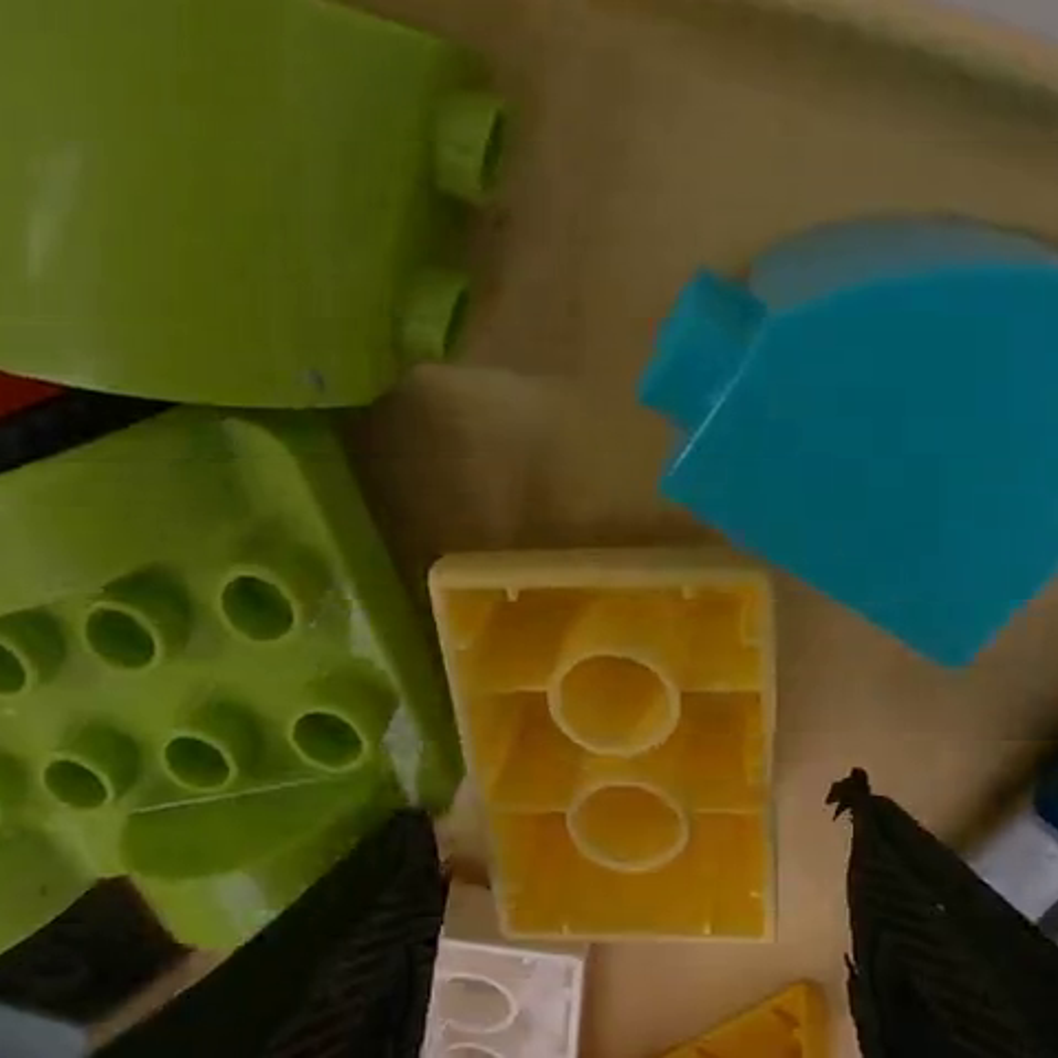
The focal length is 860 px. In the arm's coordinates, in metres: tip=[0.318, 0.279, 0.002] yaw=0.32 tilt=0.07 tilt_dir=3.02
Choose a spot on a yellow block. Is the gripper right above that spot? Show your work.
Yellow block: at (741, 821)
Where the gripper would land: (644, 849)
Offset right in the picture: about 0.011 m
Offset up in the picture: about 0.003 m
Picture right, in the arm's axes = (cos(yaw), sin(yaw)) = (cos(0.32), sin(0.32)) = (0.949, 0.315)
Picture up, in the arm's axes = (-sin(yaw), cos(yaw)) = (-0.315, 0.949)
Move = offset right * picture right + offset up * picture up = 0.011 * (0.949, 0.315) + 0.003 * (-0.315, 0.949) = (0.009, 0.006) m
Goal = tip + move = (0.318, 0.279) + (0.009, 0.006) = (0.327, 0.285) m
Distance to move = sqrt(0.009^2 + 0.006^2) = 0.011 m
Lined up (within 0.02 m)? 0.011 < 0.02, so yes
